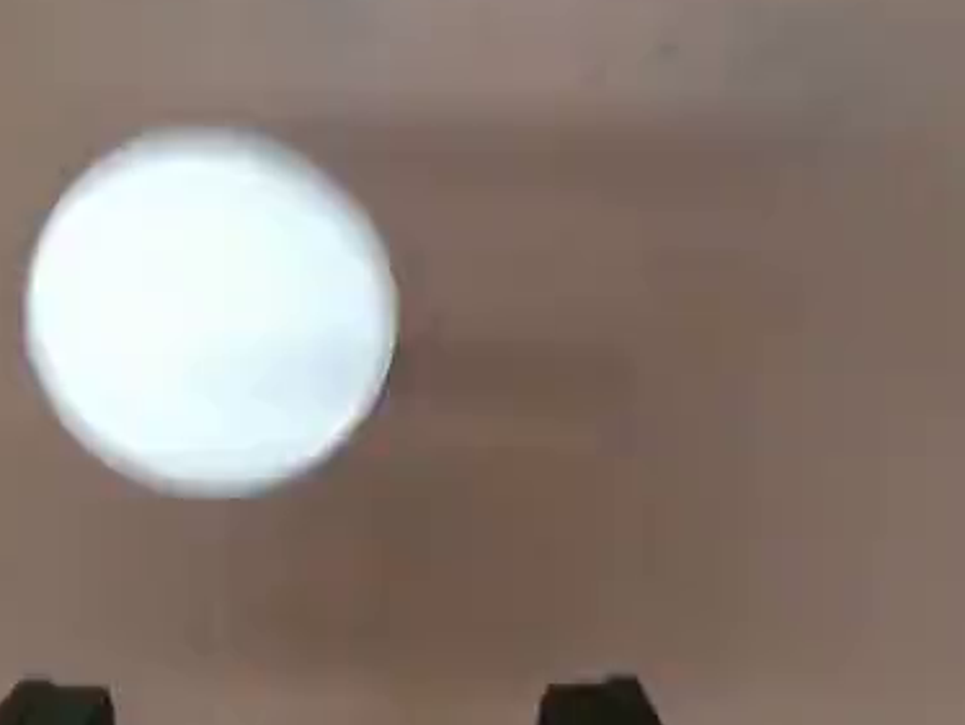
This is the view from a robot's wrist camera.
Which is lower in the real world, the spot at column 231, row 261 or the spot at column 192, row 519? spot at column 192, row 519
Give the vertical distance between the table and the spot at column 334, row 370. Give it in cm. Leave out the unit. 3.7
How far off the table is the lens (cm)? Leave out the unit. 47.5
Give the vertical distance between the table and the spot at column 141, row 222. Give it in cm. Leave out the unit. 5.6
